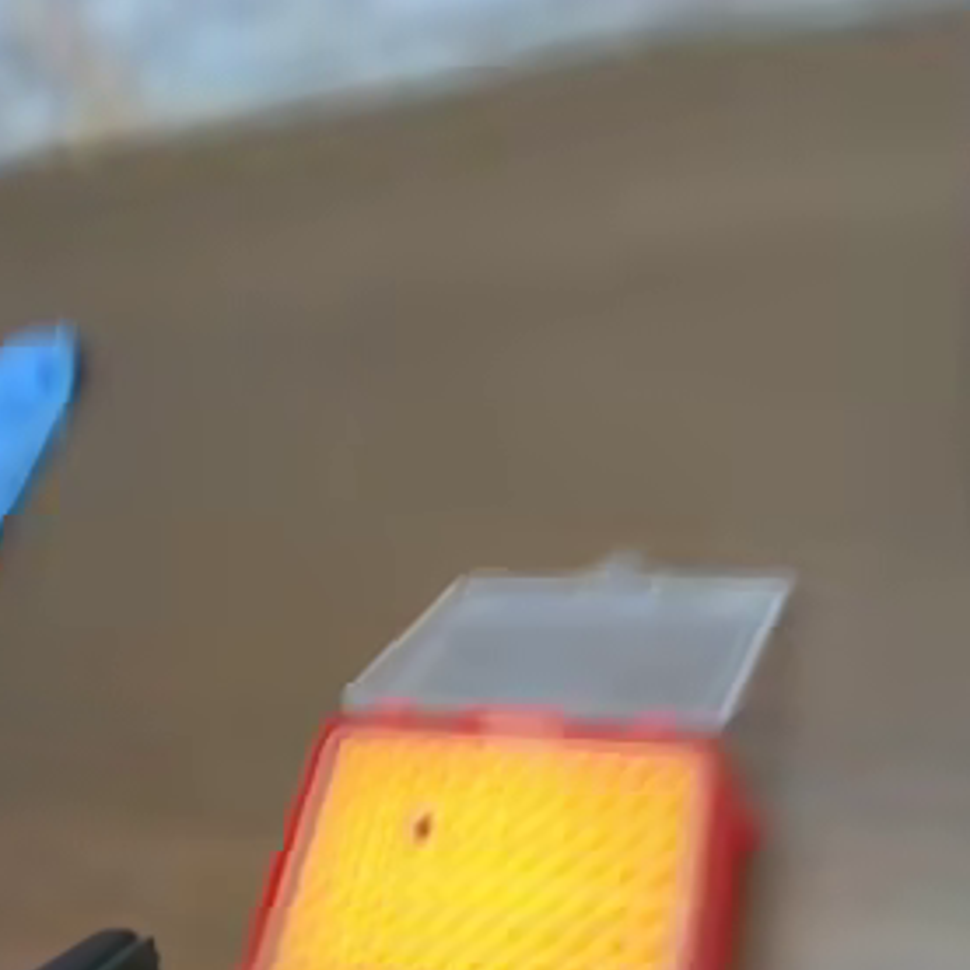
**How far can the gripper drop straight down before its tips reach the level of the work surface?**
The drop is 231 mm.

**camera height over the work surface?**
The camera is at 327 mm.

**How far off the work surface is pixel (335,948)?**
It's 58 mm up.

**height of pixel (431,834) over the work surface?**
It's 57 mm up.

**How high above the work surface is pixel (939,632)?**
It's 0 mm up.

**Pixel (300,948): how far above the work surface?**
Its height is 59 mm.

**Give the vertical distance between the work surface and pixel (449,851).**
It's 57 mm up.

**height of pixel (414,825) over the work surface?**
Its height is 57 mm.

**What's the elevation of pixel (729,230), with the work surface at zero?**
Its height is 0 mm.

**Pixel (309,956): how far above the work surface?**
It's 58 mm up.

